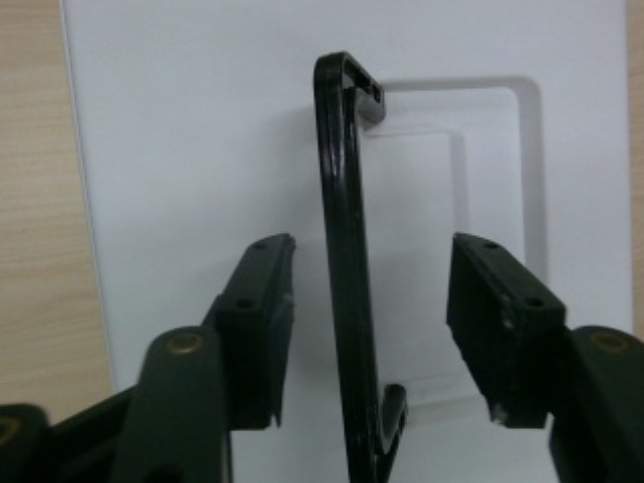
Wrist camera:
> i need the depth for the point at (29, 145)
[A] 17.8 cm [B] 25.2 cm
B
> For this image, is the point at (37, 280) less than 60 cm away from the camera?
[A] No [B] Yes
B
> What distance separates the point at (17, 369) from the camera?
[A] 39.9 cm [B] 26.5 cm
B
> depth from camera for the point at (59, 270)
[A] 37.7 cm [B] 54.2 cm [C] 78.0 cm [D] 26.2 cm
D
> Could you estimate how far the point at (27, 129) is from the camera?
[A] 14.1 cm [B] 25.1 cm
B
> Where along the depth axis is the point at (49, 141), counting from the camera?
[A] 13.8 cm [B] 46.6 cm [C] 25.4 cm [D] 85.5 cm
C
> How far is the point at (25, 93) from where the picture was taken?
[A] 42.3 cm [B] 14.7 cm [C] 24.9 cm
C
